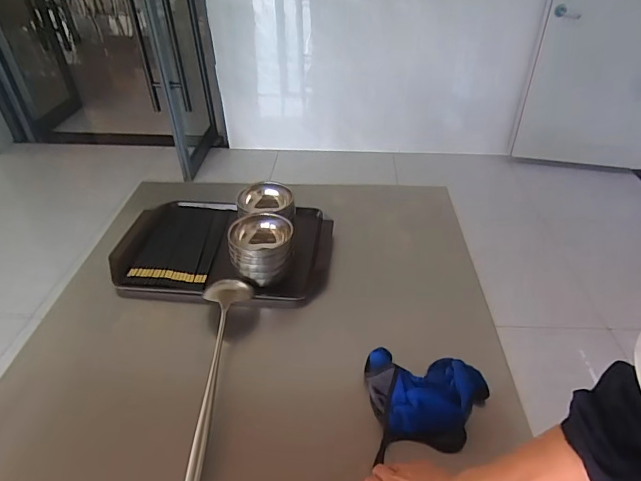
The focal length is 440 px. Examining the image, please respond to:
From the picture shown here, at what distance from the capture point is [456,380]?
0.640 meters

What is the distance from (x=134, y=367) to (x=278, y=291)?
346mm

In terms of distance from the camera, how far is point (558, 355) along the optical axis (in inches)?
68.62

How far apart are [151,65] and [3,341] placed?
1385mm

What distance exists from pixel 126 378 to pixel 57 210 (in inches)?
62.12

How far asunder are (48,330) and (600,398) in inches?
34.80

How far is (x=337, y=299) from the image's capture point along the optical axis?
2.814 feet

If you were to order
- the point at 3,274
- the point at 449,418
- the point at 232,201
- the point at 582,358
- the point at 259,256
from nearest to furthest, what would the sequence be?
the point at 449,418 < the point at 259,256 < the point at 232,201 < the point at 582,358 < the point at 3,274

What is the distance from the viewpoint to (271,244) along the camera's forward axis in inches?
32.60

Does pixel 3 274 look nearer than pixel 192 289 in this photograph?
No

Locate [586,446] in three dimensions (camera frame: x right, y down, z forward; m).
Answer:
(0.243, 0.187, 0.382)

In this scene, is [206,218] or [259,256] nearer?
[259,256]

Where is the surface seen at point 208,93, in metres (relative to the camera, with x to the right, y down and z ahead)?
(-0.670, -0.887, 2.725)

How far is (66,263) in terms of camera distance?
2.024m

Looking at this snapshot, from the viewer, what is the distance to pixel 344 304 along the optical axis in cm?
85.8

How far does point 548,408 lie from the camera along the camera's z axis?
162.1 centimetres

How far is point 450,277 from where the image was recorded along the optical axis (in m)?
0.888

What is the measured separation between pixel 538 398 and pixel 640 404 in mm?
1474

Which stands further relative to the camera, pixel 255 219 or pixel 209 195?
pixel 209 195

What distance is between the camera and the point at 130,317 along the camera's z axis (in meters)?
0.856

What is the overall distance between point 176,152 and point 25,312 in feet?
4.224

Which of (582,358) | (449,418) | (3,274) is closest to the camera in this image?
(449,418)

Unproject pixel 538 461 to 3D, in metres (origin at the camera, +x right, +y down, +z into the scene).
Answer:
(0.212, 0.215, 0.412)
